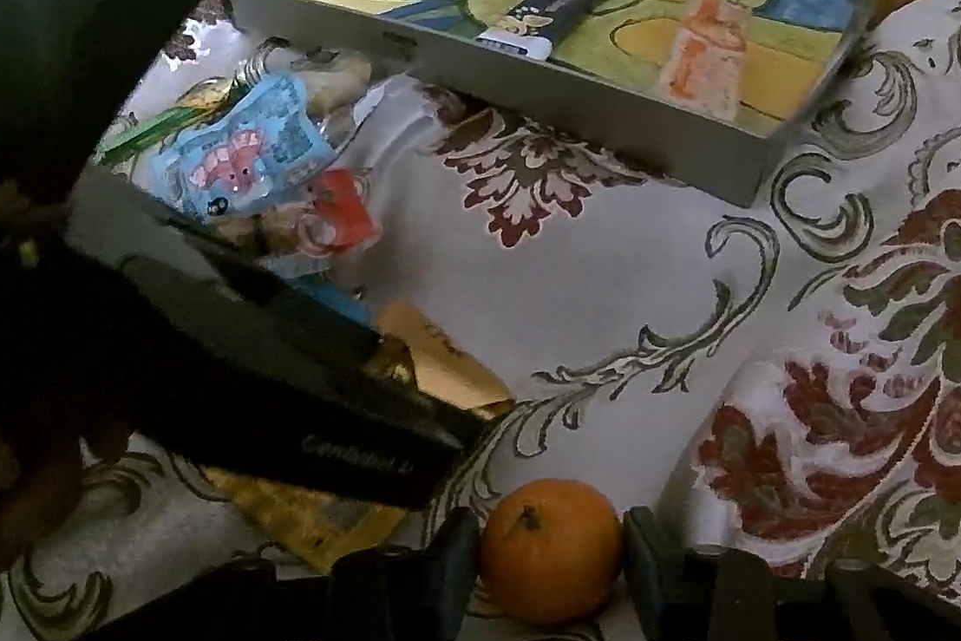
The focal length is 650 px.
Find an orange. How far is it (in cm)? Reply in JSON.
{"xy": [552, 549], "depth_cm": 12.5}
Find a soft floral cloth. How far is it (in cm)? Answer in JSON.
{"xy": [935, 291], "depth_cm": 15.7}
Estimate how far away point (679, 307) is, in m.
0.24
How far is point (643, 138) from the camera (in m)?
0.25
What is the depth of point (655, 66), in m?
0.31
